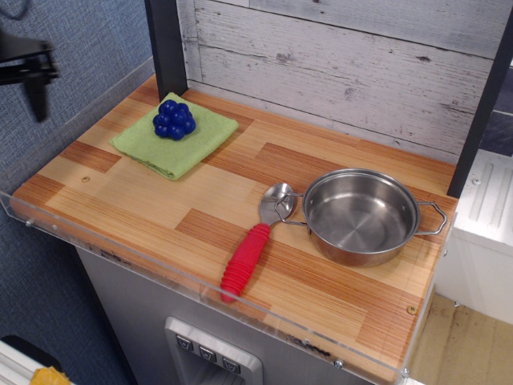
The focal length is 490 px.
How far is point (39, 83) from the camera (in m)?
0.380
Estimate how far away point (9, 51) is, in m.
0.365
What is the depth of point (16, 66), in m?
0.382
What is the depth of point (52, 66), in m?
0.386
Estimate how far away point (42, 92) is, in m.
0.388
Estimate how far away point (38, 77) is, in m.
0.376
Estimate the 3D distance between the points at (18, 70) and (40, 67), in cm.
1.7
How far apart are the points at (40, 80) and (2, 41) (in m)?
0.039
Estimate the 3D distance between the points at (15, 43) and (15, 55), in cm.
1.5
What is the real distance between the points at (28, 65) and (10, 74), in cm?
1.6
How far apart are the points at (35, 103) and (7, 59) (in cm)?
4.2
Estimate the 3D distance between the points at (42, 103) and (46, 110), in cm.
1.0
